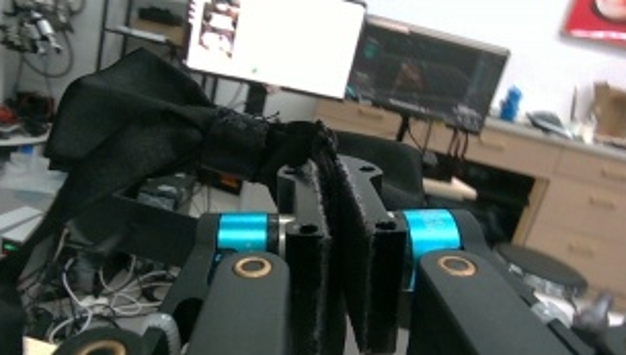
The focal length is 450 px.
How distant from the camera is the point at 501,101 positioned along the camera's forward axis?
270.1 cm

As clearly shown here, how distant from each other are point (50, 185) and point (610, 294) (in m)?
2.998

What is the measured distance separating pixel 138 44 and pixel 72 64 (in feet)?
1.559

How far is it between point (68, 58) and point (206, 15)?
1978mm

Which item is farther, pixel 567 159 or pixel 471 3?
pixel 471 3

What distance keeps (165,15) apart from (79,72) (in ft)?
2.424

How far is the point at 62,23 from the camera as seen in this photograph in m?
2.566

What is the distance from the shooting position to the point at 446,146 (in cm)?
215.5

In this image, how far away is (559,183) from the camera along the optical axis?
236.3cm

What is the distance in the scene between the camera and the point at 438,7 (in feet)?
8.853

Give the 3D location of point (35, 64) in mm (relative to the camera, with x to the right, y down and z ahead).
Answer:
(-1880, -767, 2880)

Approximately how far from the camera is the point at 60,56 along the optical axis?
288.3cm

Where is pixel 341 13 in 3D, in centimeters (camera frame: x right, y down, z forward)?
(9.8, -57.6, 157.9)

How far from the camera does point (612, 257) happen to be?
2.415m

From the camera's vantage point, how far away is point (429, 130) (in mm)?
2094

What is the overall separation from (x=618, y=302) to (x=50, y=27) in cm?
345.9

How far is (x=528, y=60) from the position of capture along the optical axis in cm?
272.7

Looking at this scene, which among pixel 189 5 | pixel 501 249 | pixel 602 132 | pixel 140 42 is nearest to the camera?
pixel 189 5

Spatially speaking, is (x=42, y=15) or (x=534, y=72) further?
(x=534, y=72)

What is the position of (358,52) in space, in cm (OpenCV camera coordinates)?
(16.5, -46.6, 168.1)

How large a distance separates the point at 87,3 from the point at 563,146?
2979mm

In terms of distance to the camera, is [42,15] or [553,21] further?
[553,21]

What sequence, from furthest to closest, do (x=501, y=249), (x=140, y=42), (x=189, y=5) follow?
(x=140, y=42), (x=501, y=249), (x=189, y=5)
